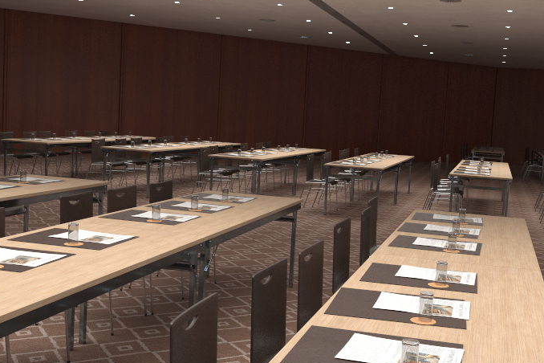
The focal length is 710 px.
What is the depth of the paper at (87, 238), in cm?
417.3
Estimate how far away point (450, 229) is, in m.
5.292
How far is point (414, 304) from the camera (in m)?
3.078
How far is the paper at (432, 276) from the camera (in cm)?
370.7
